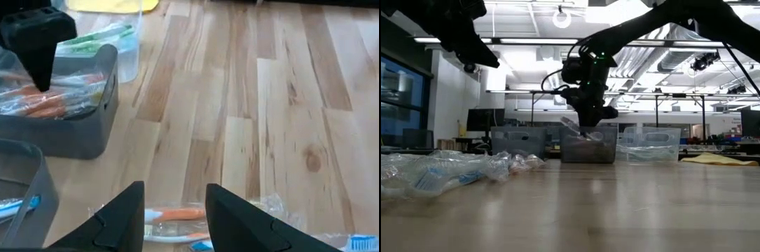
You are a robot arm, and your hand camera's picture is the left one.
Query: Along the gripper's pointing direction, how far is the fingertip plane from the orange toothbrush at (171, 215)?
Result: Roughly 15.9 centimeters
